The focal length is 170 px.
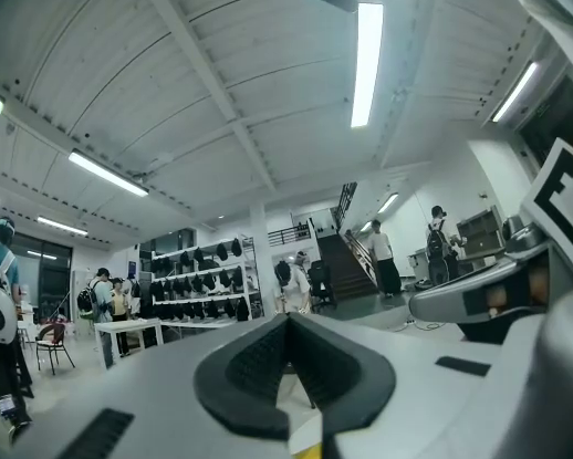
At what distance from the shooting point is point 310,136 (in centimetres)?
212.1

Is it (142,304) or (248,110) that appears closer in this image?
(248,110)

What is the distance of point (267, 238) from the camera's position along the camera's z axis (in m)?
2.873

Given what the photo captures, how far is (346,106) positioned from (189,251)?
10.057 ft

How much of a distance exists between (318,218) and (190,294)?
448.4 cm

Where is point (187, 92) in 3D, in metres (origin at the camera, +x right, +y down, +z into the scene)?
(-0.959, -1.336, 1.193)

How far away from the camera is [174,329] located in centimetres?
273.8

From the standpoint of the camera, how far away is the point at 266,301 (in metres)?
2.573

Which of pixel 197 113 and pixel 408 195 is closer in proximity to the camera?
pixel 197 113

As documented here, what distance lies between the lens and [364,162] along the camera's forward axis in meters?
2.850

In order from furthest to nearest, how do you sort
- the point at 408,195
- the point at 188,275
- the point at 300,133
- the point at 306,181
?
1. the point at 408,195
2. the point at 306,181
3. the point at 188,275
4. the point at 300,133

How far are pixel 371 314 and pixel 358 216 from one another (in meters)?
3.373

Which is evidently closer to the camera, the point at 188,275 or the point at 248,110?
the point at 248,110

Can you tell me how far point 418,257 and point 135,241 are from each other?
705.6 cm

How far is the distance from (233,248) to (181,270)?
1.274 meters

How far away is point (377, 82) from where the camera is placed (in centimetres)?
137.4

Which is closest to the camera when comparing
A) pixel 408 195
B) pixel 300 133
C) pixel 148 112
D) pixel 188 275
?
pixel 148 112

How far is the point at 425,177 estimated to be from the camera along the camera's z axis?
2.940 metres

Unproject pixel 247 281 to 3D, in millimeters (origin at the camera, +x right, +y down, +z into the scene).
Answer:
(-551, 736, 2258)

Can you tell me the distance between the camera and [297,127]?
1.942 m

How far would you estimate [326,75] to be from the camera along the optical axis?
1.308m

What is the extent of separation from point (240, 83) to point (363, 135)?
1.861 m

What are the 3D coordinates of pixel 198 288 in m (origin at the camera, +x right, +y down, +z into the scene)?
(-1.350, 0.909, 2.315)
